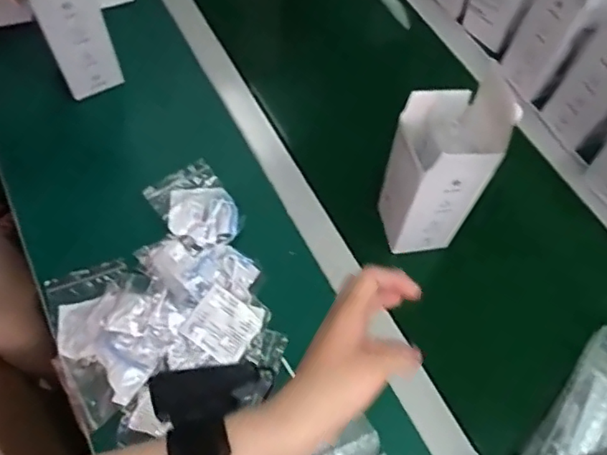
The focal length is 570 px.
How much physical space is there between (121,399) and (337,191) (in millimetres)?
698

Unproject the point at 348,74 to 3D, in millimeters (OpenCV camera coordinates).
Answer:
(91, -309, 1145)

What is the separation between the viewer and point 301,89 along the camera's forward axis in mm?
1190

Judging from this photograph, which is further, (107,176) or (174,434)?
(107,176)

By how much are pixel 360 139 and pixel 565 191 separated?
18.34 inches

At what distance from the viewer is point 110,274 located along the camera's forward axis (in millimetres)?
651

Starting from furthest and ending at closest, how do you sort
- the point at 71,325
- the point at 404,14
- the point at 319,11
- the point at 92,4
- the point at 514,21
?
the point at 319,11 > the point at 404,14 > the point at 514,21 > the point at 92,4 > the point at 71,325

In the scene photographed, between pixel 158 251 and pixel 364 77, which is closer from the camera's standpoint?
pixel 158 251

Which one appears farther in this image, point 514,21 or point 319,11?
point 319,11

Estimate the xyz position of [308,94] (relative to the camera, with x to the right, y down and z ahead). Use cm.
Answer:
(1.0, -27.9, 118.7)

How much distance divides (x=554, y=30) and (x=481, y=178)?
0.272m

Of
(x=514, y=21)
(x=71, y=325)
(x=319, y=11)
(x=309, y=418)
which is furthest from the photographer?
(x=319, y=11)

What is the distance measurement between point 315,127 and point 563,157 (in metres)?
0.549

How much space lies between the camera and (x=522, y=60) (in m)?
0.767

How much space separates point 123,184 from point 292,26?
57.2 centimetres

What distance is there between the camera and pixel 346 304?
35.8 centimetres

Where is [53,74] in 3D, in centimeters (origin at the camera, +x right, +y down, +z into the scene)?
(-34.1, -20.8, 77.3)

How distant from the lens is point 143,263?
0.631 metres

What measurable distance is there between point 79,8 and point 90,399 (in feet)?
1.485

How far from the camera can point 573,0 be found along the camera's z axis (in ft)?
2.186

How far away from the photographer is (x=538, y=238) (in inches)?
30.39

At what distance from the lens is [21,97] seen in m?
0.787

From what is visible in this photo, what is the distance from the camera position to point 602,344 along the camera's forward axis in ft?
1.889
